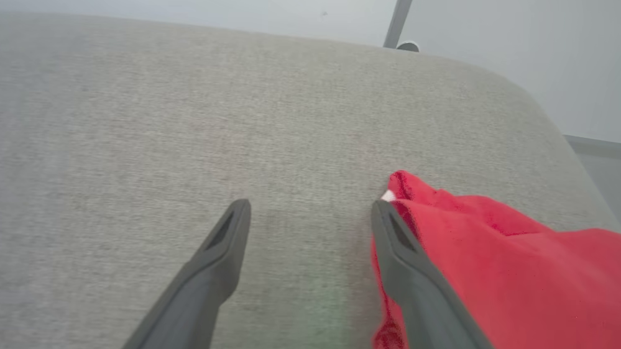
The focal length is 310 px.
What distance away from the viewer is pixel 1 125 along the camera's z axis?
0.174m

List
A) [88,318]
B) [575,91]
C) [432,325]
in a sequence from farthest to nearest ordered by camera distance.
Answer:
[575,91], [88,318], [432,325]

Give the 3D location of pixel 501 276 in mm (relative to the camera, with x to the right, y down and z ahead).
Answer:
(79, 42, 128)

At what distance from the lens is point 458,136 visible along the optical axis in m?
0.238

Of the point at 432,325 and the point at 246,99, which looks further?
the point at 246,99

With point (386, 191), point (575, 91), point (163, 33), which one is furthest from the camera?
point (575, 91)

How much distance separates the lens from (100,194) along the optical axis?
15.8 centimetres

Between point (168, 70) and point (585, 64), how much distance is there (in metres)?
0.666

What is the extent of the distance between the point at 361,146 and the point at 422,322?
15.1cm

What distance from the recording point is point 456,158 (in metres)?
0.222

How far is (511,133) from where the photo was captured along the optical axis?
0.835 feet

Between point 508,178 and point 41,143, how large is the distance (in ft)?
0.991

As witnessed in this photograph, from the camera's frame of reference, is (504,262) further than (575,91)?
No

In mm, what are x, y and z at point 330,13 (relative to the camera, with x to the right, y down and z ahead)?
(29, -235, 433)

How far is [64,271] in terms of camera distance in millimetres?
135

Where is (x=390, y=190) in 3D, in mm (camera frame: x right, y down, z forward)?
(48, 10, 187)

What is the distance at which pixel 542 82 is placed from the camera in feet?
1.789

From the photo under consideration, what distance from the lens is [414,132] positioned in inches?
9.09

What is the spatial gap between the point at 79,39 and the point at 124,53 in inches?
1.75

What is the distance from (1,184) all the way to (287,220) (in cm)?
15.1

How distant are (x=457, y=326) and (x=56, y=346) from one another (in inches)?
5.79

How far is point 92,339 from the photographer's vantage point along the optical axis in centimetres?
12.3

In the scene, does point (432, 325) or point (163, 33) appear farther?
point (163, 33)
